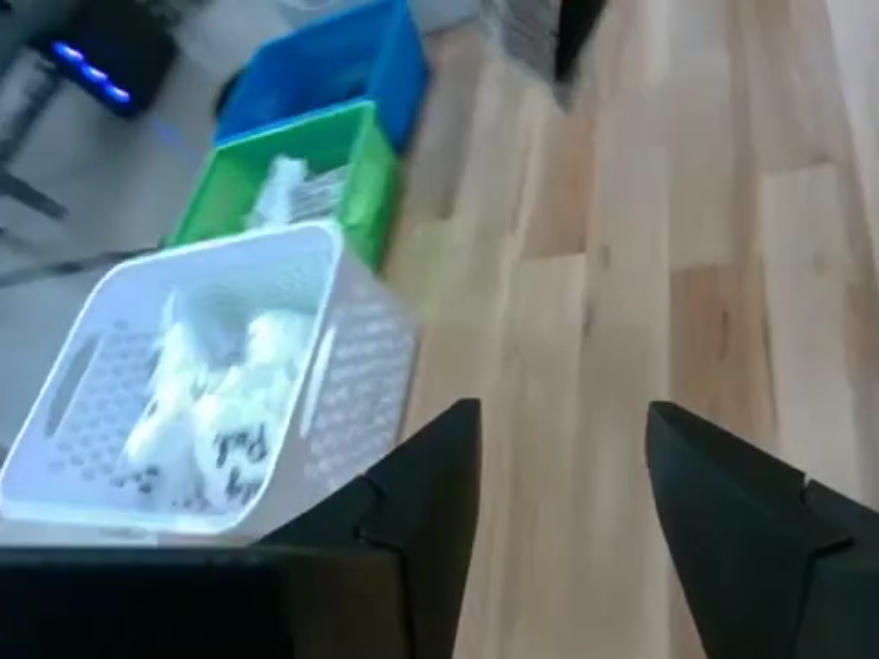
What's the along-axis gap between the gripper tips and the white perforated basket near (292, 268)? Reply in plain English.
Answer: Still 8.5 inches.
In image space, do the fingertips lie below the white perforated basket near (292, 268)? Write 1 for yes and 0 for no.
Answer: 1.
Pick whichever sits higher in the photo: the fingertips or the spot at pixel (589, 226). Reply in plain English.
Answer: In the photo, the spot at pixel (589, 226) appears higher than the fingertips.
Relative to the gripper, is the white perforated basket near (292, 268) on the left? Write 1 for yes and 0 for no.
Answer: 1
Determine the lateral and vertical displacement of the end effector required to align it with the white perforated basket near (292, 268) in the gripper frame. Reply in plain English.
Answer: It's 5.1 inches left and 0.8 inches down in the gripper's frame.
